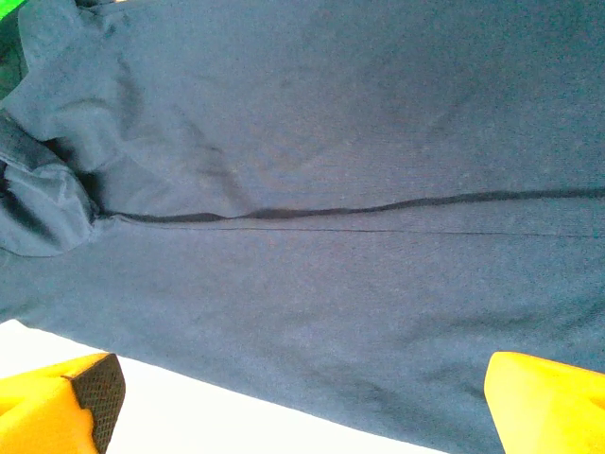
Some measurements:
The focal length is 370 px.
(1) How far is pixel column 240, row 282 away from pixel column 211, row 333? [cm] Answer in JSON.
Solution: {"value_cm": 4.9}
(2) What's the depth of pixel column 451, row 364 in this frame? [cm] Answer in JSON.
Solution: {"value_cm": 19.9}
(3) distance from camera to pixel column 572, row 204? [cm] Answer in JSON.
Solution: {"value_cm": 17.0}
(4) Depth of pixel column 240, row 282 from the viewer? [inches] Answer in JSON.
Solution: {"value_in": 10.2}
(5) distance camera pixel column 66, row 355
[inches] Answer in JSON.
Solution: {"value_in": 14.2}
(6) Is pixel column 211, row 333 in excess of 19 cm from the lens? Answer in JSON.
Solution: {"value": true}
